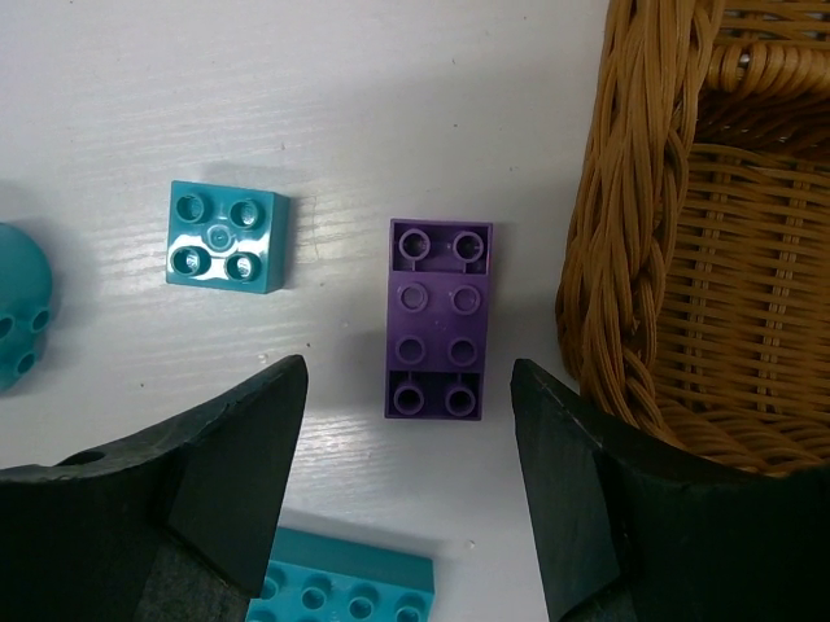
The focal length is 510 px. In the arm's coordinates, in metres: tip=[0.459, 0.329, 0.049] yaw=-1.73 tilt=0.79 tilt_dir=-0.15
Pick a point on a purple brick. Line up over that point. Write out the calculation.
Purple brick: pixel (440, 318)
Where the gripper would land: (409, 365)
Gap right in the image: about 0.009 m
Gap up in the image: about 0.014 m
Image right, in the arm's axes = (cos(yaw), sin(yaw)) = (cos(-1.73), sin(-1.73)) = (-0.159, -0.987)
Image up, in the arm's axes = (-sin(yaw), cos(yaw)) = (0.987, -0.159)
Move = gap right * image right + gap up * image up = 0.009 * (-0.159, -0.987) + 0.014 * (0.987, -0.159) = (0.012, -0.011) m
Target = tip + move = (0.459, 0.329) + (0.012, -0.011) = (0.471, 0.318) m
Distance to move = sqrt(0.012^2 + (-0.011)^2) = 0.016 m
Lined up to begin with (within 0.02 m)? 0.016 < 0.02, so yes
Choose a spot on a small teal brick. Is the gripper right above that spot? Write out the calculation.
Small teal brick: pixel (223, 236)
Where the gripper would land: (409, 365)
Gap right in the image: about -0.056 m
Gap up in the image: about 0.039 m
Image right, in the arm's axes = (cos(yaw), sin(yaw)) = (cos(-1.73), sin(-1.73)) = (-0.159, -0.987)
Image up, in the arm's axes = (-sin(yaw), cos(yaw)) = (0.987, -0.159)
Move = gap right * image right + gap up * image up = -0.056 * (-0.159, -0.987) + 0.039 * (0.987, -0.159) = (0.047, 0.049) m
Target = tip + move = (0.459, 0.329) + (0.047, 0.049) = (0.506, 0.378) m
Distance to move = sqrt(0.047^2 + 0.049^2) = 0.068 m
Lined up (within 0.02 m)? 0.068 >= 0.02, so no
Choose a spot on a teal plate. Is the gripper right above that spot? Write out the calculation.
Teal plate: pixel (344, 585)
Where the gripper would land: (409, 365)
Gap right in the image: about -0.022 m
Gap up in the image: about -0.076 m
Image right, in the arm's axes = (cos(yaw), sin(yaw)) = (cos(-1.73), sin(-1.73)) = (-0.159, -0.987)
Image up, in the arm's axes = (-sin(yaw), cos(yaw)) = (0.987, -0.159)
Move = gap right * image right + gap up * image up = -0.022 * (-0.159, -0.987) + (-0.076) * (0.987, -0.159) = (-0.072, 0.034) m
Target = tip + move = (0.459, 0.329) + (-0.072, 0.034) = (0.387, 0.363) m
Distance to move = sqrt((-0.072)^2 + 0.034^2) = 0.080 m
Lined up (within 0.02 m)? 0.080 >= 0.02, so no
